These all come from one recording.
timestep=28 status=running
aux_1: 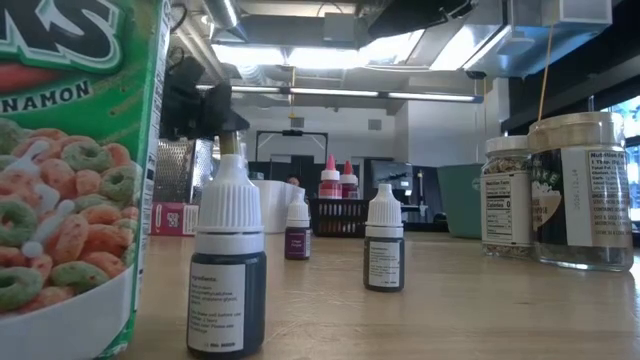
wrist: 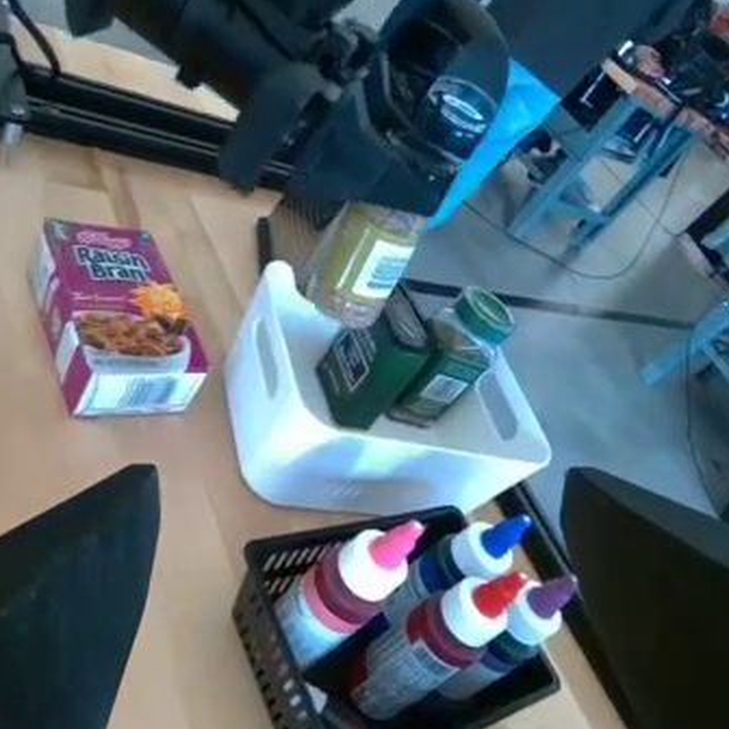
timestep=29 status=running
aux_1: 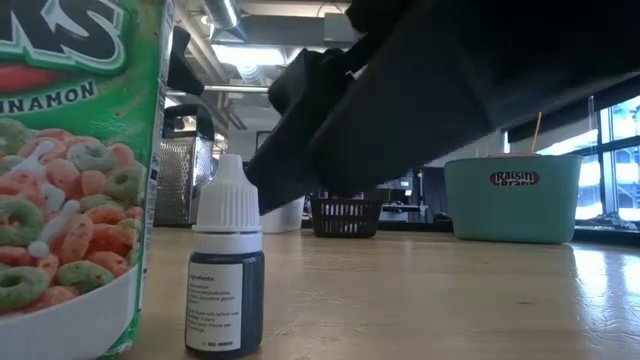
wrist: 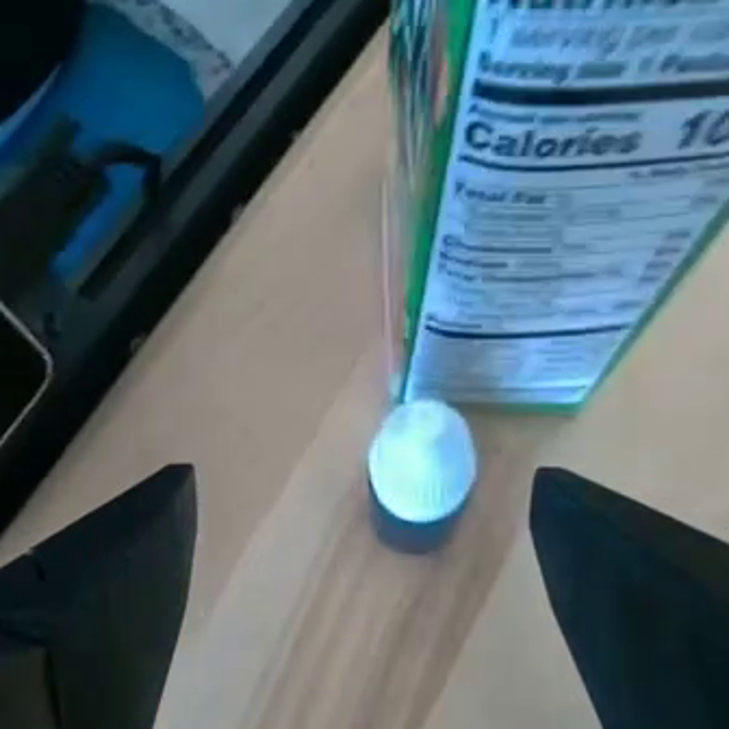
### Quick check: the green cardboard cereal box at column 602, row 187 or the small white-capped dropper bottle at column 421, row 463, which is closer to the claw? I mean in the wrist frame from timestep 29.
the small white-capped dropper bottle

